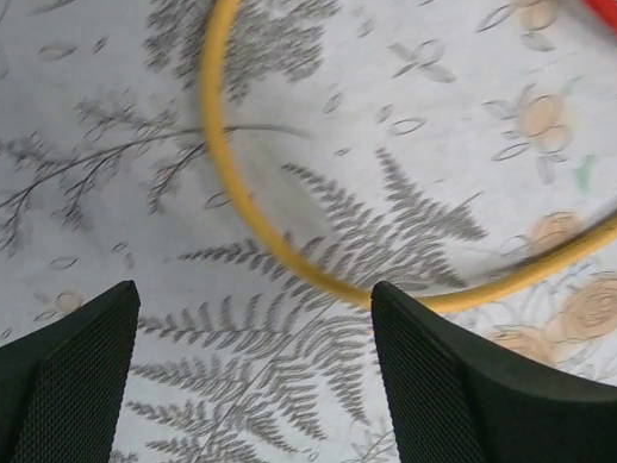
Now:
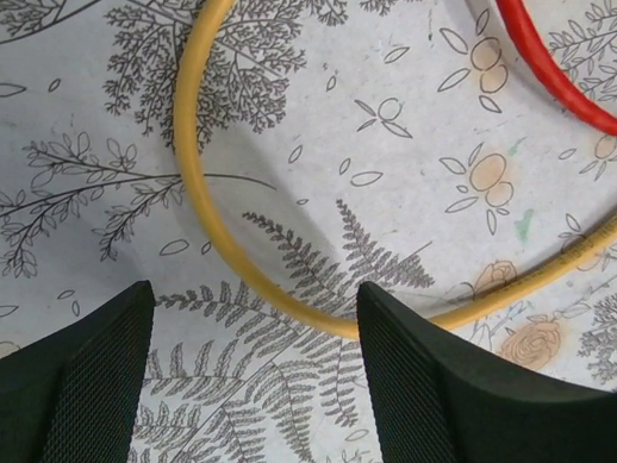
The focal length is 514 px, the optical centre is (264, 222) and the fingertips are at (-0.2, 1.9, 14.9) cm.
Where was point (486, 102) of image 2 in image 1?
[533, 41]
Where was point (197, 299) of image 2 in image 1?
[242, 252]
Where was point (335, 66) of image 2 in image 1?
[370, 10]
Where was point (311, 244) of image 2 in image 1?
[354, 195]
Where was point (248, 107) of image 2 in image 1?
[282, 58]
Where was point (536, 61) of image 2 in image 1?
out of view
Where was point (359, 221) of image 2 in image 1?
[403, 171]
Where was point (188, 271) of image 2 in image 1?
[233, 224]
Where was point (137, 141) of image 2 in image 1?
[177, 96]
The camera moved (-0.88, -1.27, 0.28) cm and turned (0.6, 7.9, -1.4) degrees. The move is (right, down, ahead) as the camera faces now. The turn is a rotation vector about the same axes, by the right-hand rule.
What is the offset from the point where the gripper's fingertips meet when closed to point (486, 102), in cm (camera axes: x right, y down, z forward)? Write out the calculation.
Same point in image 1: (533, 41)
Lens distortion: small
Without the rotation = (533, 41) rotated by (-0.6, -7.9, 1.4) degrees = (451, 63)
Disparity in y = 63 − 102 = -39 px
Pixels from centre = 63 − 222 = -159 px
Depth = (focal length × move down − pixels from centre × move ahead) ÷ disparity = (514 × (-1.27) − (-159) × 0.28) ÷ (-39) = (-652.78 − (-44.52)) ÷ (-39) = -608.26 ÷ (-39) = 15.6 cm
Right of the camera = (x − centre x) × depth ÷ focal length = (486 − 264) × 15.6 ÷ 514 = 6.7 cm
Down from the camera = (y − centre y) × depth ÷ focal length = (102 − 222) × 15.6 ÷ 514 = -3.6 cm
From the fingertips = (right, down, depth) − fingertips = (6.7, -3.6, 15.6) − (-0.2, 1.9, 14.9) = (6.9, -5.5, 0.7) cm
Between the fingers? no
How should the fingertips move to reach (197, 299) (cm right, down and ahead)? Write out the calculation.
Same point in image 1: (242, 252)
Lens distortion: small
Without the rotation = (242, 252) rotated by (-0.6, -7.9, 1.4) degrees = (169, 256)
Disparity in y = 256 − 299 = -43 px
Pixels from centre = 256 − 222 = 34 px
Depth = (focal length × move down − pixels from centre × move ahead) ÷ disparity = (514 × (-1.27) − 34 × 0.28) ÷ (-43) = (-652.78 − 9.52) ÷ (-43) = -662.3 ÷ (-43) = 15.4 cm
Right of the camera = (x − centre x) × depth ÷ focal length = (197 − 264) × 15.4 ÷ 514 = -2.0 cm
Down from the camera = (y − centre y) × depth ÷ focal length = (299 − 222) × 15.4 ÷ 514 = 2.3 cm
From the fingertips = (right, down, depth) − fingertips = (-2.0, 2.3, 15.4) − (-0.2, 1.9, 14.9) = (-1.8, 0.4, 0.5) cm
Between the fingers? yes
